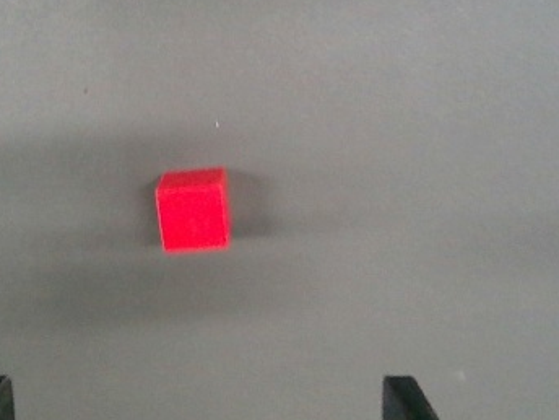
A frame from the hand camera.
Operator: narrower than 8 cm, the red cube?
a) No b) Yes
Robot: b)
